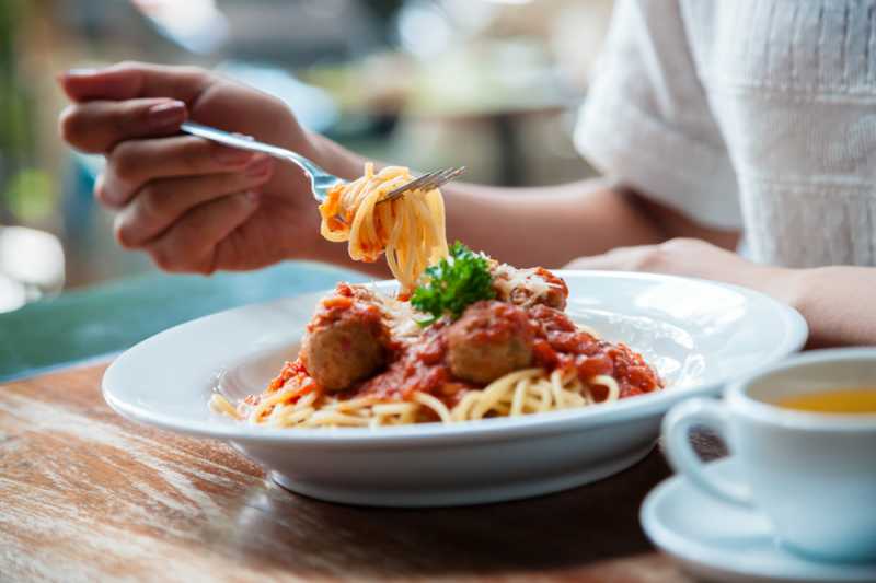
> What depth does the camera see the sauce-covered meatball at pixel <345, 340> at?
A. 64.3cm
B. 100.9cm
A
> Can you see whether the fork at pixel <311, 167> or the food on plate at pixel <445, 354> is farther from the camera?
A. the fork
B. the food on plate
A
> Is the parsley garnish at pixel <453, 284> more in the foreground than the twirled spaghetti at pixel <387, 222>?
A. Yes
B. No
A
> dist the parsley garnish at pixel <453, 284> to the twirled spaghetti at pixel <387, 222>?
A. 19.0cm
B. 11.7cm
B
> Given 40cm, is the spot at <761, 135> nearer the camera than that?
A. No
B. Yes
A
